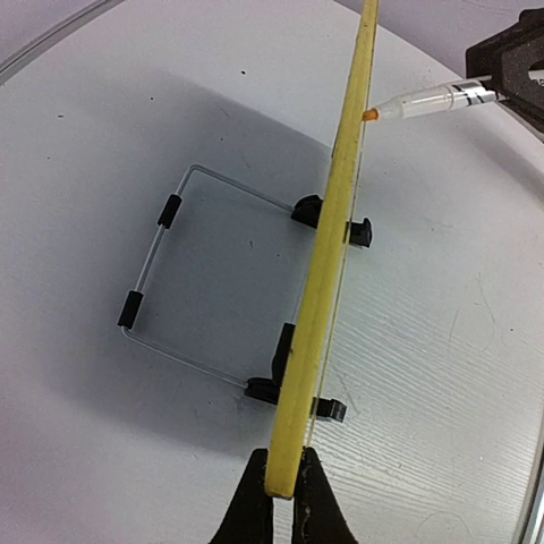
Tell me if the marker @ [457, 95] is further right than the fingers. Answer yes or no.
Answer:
Yes
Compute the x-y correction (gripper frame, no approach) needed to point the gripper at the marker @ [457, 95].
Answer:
Right: 5.8 centimeters; up: 9.0 centimeters
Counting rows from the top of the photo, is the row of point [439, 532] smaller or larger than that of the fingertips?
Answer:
Larger
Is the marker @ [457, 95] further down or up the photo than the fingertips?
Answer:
Up
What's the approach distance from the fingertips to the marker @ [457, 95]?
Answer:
6.8 centimeters
